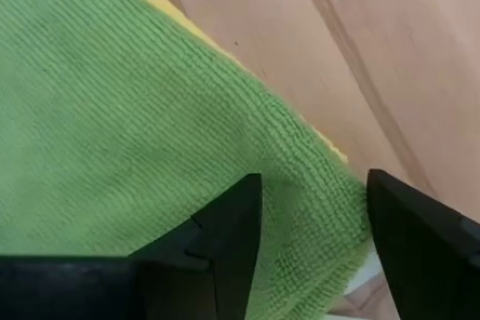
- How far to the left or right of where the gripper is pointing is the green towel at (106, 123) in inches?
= left by 3.1
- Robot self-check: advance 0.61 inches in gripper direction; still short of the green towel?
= Yes.
